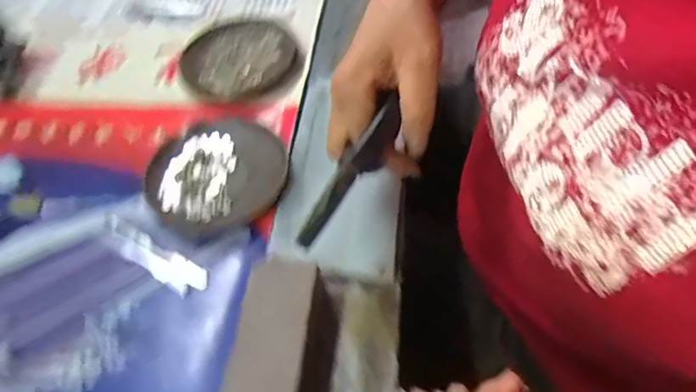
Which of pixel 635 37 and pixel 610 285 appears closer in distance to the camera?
pixel 635 37

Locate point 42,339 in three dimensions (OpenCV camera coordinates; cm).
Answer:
(-21.8, 10.3, 36.2)

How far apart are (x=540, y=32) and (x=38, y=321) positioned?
38.4 centimetres

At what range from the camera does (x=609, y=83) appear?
0.224 m

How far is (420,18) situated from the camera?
0.315 meters

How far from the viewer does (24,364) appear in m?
0.351

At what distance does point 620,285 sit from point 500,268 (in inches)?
6.21

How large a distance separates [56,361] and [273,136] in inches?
9.31

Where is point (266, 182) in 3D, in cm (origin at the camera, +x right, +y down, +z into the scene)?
(-6.7, -1.1, 41.4)

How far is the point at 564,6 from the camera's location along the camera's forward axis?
0.254 m

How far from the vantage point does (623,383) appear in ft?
1.165

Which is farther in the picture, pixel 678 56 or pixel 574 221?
pixel 574 221

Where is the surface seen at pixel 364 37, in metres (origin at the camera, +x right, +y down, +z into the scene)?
(0.010, -0.100, 0.319)

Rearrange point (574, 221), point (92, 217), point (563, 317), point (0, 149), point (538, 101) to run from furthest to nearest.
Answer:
point (0, 149), point (92, 217), point (563, 317), point (538, 101), point (574, 221)

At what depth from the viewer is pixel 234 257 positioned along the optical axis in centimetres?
37.6

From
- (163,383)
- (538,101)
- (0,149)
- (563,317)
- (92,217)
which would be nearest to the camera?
(538,101)

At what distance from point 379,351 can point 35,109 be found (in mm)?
433

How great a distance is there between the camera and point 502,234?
391mm

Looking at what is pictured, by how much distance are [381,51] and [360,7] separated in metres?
0.286

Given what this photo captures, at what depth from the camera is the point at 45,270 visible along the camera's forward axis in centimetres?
38.5

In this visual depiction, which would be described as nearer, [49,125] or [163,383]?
[163,383]

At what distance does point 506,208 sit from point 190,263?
246mm

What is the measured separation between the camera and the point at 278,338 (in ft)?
1.325
